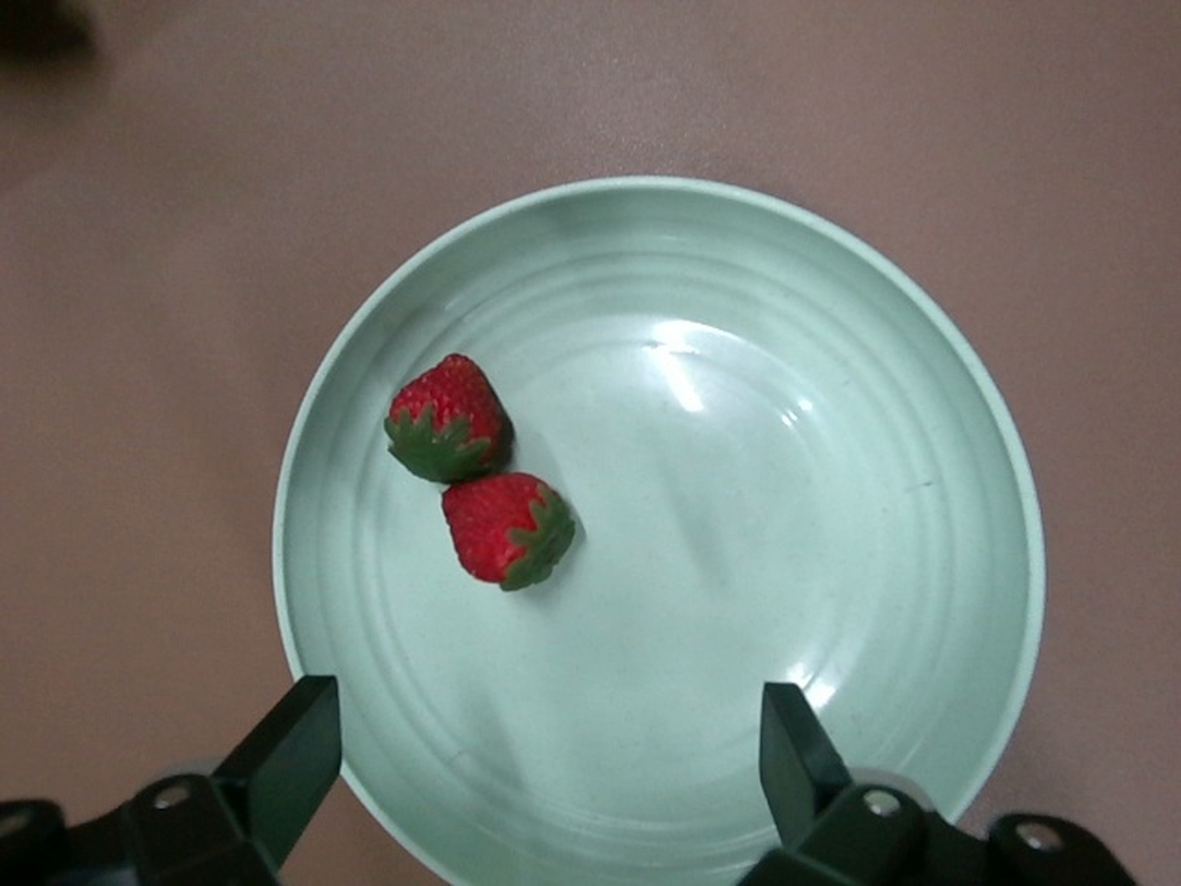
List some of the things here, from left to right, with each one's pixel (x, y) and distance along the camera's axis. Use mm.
- red strawberry: [447, 425], 188 mm
- red strawberry: [510, 530], 183 mm
- light green plate: [777, 458], 196 mm

